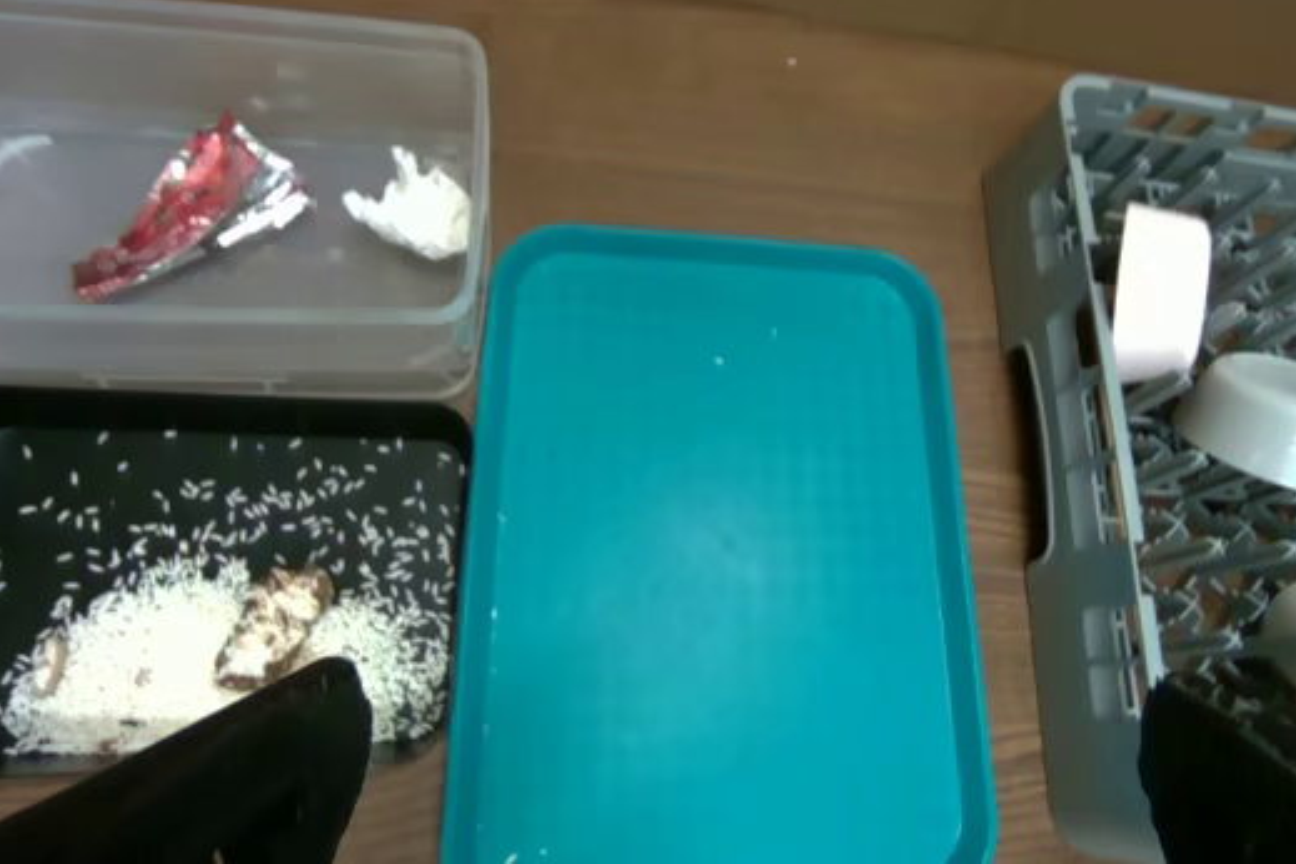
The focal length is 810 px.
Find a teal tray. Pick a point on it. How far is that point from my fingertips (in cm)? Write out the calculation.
Where the fingertips would meet: at (750, 704), depth ≈ 9.5 cm
Teal tray: at (720, 700), depth ≈ 46.8 cm
Ahead = object depth - fingertip depth = 46.8 - 9.5 = 37.3 cm
Right of the fingertips ≈ -2.1 cm
Down from the fingertips ≈ 13.0 cm
Total distance = sqrt(ahead^2 + right^2 + down^2) = sqrt(37.3^2 + (-2.1)^2 + 13.0^2) = 39.6 cm
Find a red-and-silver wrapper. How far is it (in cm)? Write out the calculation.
Pixel: (225, 193)
Edge pixels: (78, 296), (275, 155)
Size in the image = sqrt((275 - 78)^2 + (296 - 155)^2) = 242 px
Actual size ≈ 13.6 cm
Depth = focal length * actual size / size in the image = 810 * 13.6 / 242 = 45.5 cm
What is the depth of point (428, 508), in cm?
46.6
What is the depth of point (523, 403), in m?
0.500
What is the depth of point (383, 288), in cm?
50.4
